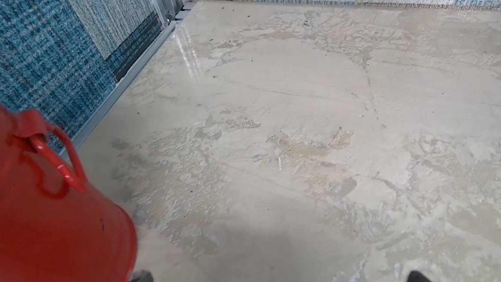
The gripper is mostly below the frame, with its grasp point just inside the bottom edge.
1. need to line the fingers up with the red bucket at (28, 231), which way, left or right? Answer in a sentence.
Horizontally, the red bucket at (28, 231) is offset from the gripper to the left.
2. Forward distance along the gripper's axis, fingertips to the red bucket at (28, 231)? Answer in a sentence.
Projected onto the approach axis, the distance from the fingertips to the red bucket at (28, 231) comes to 0.6 inches.
